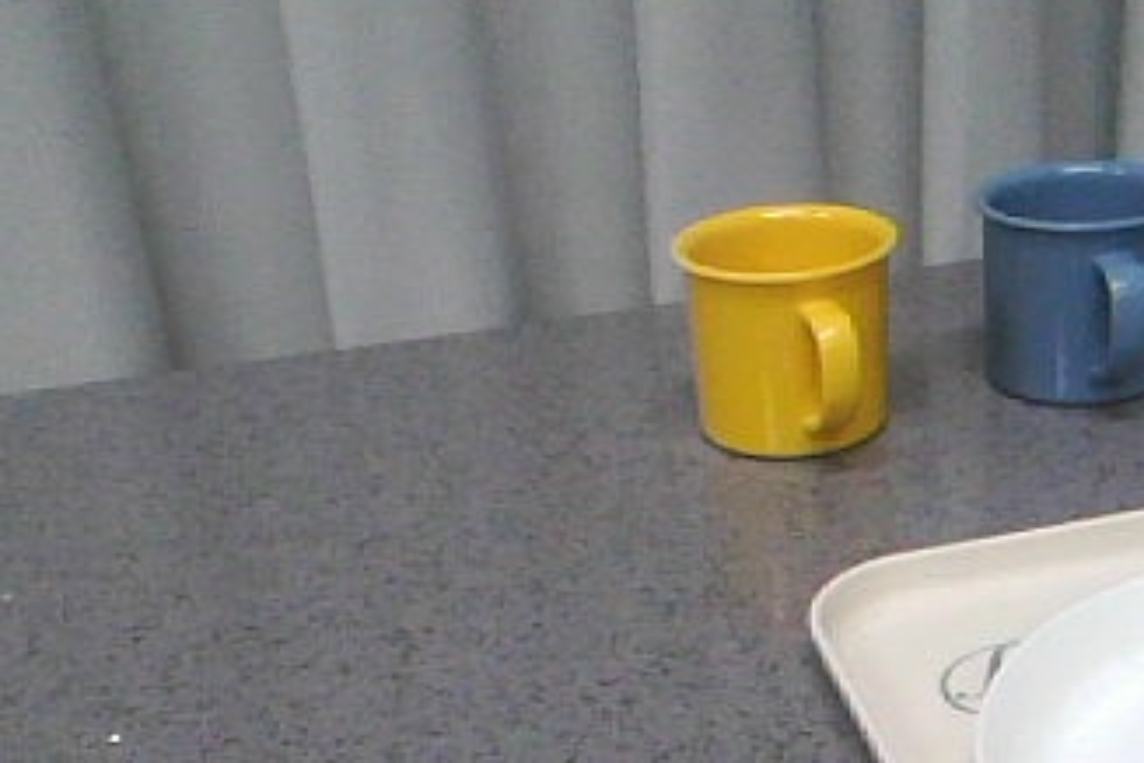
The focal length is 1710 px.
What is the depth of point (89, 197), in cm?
67.3
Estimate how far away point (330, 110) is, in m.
0.68
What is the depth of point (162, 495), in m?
0.61
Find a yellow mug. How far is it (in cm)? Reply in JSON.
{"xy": [785, 278], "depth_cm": 55.8}
